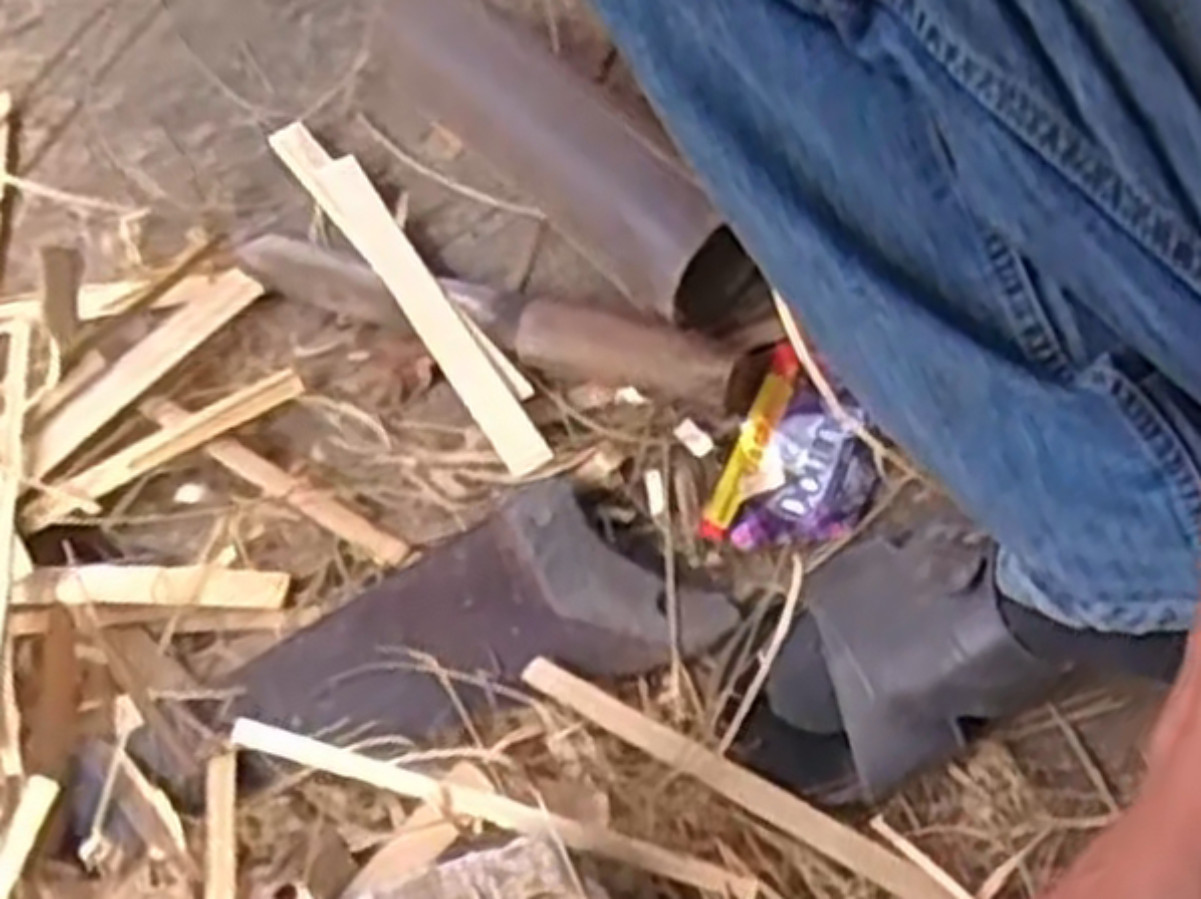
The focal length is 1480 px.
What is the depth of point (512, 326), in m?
0.749
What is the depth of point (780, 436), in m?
0.737
